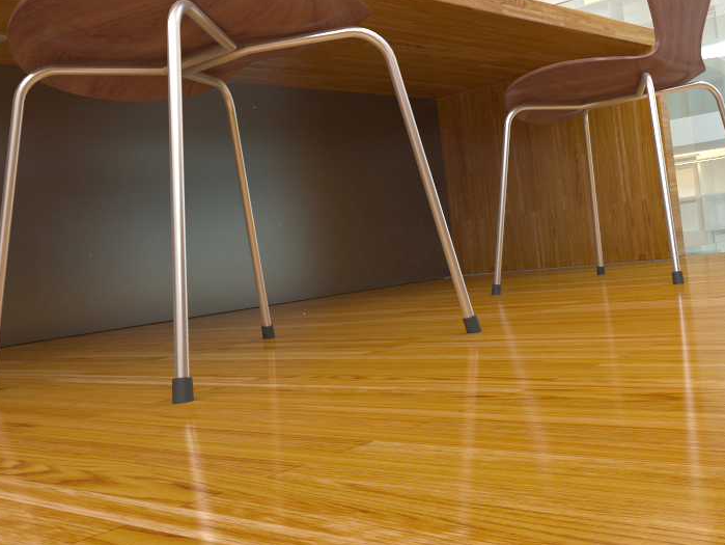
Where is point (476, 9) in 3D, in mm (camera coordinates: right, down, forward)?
(226, -519, 1793)

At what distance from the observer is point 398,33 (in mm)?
1927

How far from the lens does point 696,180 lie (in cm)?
244

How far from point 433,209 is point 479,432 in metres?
0.56

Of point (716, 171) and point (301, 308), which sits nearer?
point (301, 308)

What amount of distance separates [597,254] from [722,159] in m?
0.63

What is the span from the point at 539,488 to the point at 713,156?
7.31ft

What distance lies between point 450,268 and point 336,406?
431mm

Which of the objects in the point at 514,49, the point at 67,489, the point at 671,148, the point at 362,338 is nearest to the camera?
the point at 67,489

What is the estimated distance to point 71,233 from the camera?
6.32 ft

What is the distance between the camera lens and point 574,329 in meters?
0.98

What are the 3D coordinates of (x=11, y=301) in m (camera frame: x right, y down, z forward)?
(-0.69, 0.06, 1.83)

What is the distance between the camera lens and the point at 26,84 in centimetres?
102

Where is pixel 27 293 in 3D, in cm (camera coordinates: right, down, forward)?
(-67, 4, 185)

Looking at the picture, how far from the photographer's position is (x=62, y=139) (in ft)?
6.31

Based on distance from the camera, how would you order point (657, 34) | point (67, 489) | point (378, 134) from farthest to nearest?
point (378, 134)
point (657, 34)
point (67, 489)

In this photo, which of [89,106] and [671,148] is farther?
[671,148]

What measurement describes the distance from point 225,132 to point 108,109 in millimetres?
321

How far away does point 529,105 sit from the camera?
1.74 metres

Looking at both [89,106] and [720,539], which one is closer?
[720,539]

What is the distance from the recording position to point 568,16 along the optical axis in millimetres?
2052

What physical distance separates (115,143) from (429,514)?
1779mm

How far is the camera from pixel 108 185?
1995mm
